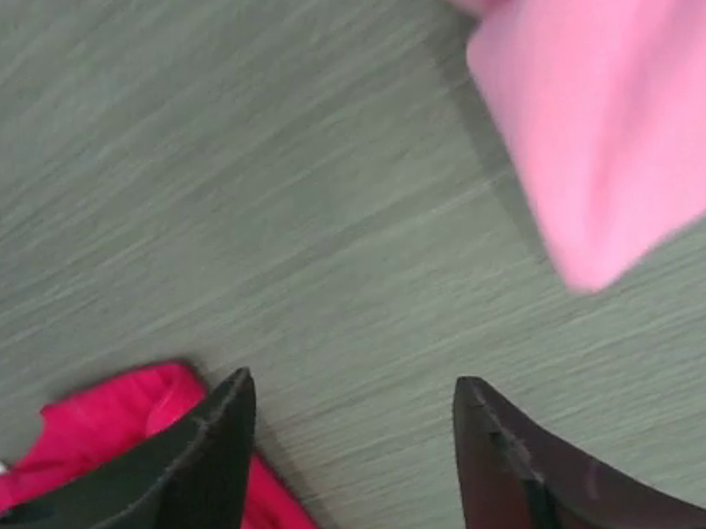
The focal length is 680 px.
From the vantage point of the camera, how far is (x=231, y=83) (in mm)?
262

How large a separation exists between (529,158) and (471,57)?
3.9cm

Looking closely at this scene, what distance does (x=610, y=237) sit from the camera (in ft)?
0.762

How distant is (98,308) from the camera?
0.321 meters

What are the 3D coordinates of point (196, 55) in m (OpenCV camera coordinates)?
(-0.059, -0.079, 0.262)

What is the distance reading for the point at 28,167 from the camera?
30.3 cm

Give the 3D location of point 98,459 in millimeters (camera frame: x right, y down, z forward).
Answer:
(-129, 99, 341)

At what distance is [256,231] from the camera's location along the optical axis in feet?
0.925

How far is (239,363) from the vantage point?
1.018 feet

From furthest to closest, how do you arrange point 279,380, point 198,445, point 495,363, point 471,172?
point 279,380, point 495,363, point 471,172, point 198,445

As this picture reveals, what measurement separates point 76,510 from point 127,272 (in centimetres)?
24.5

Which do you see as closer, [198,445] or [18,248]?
[198,445]

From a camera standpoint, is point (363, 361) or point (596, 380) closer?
point (596, 380)

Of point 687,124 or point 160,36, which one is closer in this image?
point 687,124

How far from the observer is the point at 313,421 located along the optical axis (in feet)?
1.019

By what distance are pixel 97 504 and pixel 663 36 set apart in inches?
8.14

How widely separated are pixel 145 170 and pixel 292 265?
2.89 inches

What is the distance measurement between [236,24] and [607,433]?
216 millimetres

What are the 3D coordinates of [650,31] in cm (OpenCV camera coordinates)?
(9.2, -7.2, 20.9)

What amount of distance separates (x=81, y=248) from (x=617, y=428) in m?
0.247

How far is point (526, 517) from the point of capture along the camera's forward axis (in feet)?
0.266

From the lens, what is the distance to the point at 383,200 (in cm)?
26.2

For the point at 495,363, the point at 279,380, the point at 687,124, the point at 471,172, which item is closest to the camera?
the point at 687,124
